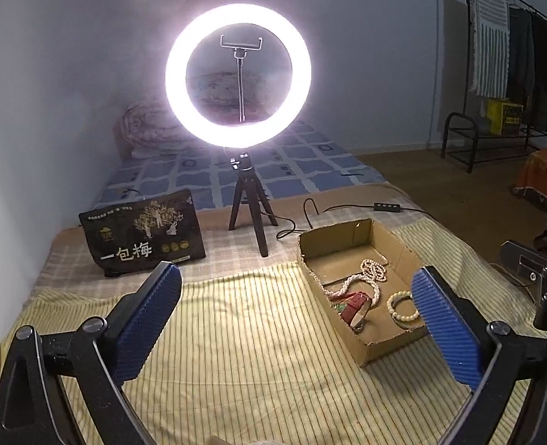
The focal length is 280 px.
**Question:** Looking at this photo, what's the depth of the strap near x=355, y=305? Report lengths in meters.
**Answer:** 0.362 meters

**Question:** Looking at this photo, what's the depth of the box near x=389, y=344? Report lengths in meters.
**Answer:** 0.321 meters

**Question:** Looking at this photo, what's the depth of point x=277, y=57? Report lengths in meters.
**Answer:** 0.430 meters

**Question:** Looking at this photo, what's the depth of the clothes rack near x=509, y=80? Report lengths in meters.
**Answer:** 1.522 meters

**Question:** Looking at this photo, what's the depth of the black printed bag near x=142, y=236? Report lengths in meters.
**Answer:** 0.511 meters

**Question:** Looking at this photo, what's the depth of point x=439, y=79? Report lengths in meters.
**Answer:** 1.791 meters

